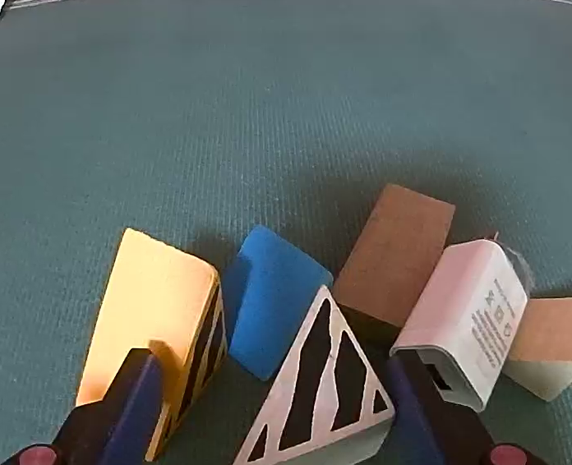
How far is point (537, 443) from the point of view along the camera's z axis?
130 millimetres

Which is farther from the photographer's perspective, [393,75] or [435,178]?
[393,75]

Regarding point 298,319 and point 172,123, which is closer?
point 298,319

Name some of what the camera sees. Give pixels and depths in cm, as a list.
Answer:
- white plug-in charger [468,324]: 12.5 cm
- blue block [274,308]: 14.6 cm
- brown cardboard-faced block [398,250]: 16.2 cm

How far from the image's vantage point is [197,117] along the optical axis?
0.238 m

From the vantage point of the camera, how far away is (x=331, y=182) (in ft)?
0.678

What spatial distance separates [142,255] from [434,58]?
0.770 feet

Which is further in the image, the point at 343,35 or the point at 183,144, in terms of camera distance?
the point at 343,35

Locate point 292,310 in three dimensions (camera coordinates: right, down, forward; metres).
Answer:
(0.002, 0.022, 0.144)

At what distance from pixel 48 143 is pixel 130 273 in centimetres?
13.5

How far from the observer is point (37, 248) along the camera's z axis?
0.179m

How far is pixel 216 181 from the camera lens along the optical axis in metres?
0.206

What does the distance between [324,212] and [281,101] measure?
8.0 centimetres

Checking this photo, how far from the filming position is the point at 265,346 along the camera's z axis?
5.74 inches

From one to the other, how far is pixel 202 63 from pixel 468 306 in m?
0.211

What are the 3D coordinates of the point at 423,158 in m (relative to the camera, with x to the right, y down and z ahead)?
(0.062, -0.033, 0.220)

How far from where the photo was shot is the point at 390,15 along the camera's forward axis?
33.0cm

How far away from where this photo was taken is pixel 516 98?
26.1 cm
